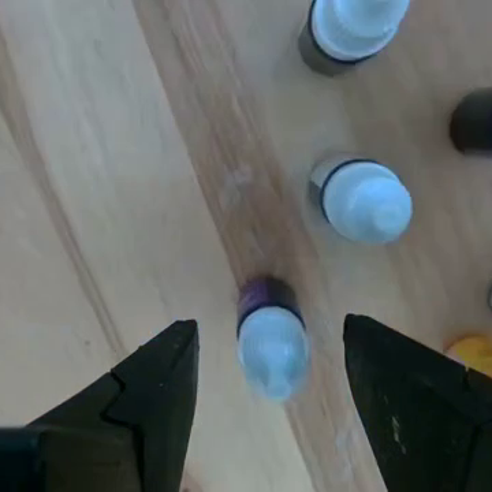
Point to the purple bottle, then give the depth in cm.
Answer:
x=268, y=340, 10.3 cm
